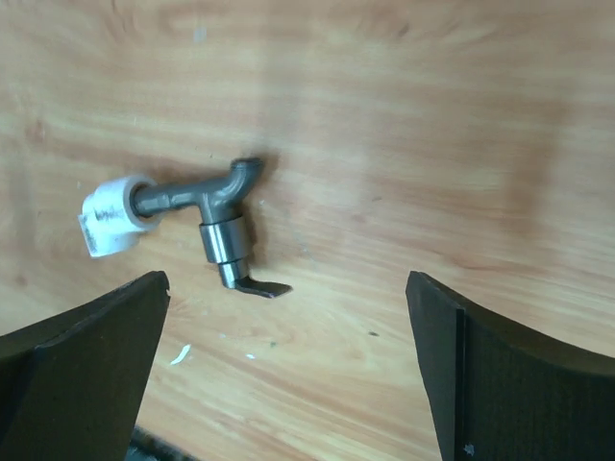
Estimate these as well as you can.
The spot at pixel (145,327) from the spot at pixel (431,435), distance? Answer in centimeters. Around 20.0 centimeters, point to point.
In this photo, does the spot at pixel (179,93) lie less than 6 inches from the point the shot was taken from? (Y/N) N
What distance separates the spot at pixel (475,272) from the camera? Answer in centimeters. I'd estimate 20.9 centimeters.
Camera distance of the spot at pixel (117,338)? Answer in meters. I'd say 0.109 meters.
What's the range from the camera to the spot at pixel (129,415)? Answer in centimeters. 11.7 centimeters from the camera.
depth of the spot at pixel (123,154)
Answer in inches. Somewhere near 11.5 inches.
